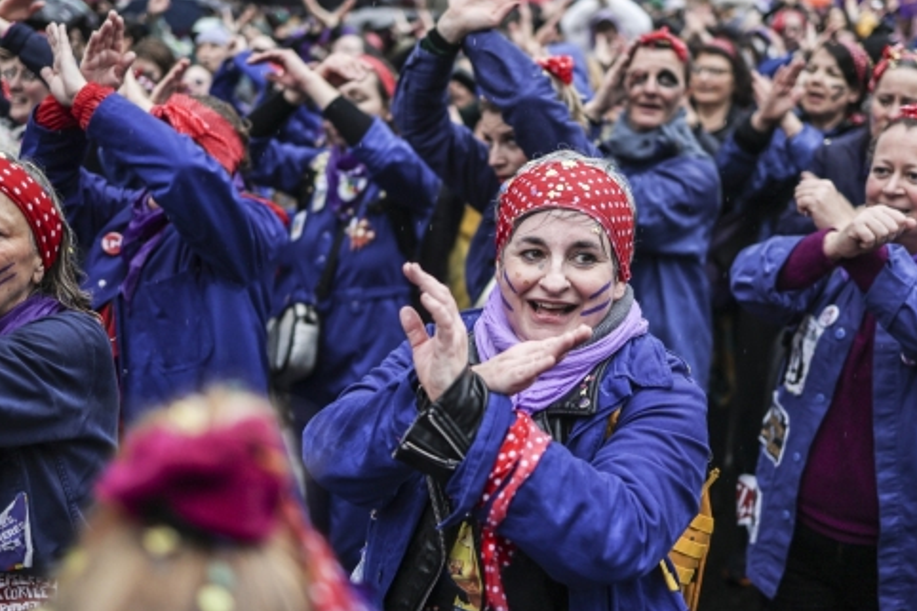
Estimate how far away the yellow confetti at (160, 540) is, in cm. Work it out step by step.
Edges: (141, 542), (179, 542)
True size ≈ 3.1 cm
Apparent size = 179 - 141 = 38 px
Focal length ≈ 1170 px
Distance = focal length × true size / apparent size = 1170 × 3.1 / 38 = 95.4 cm
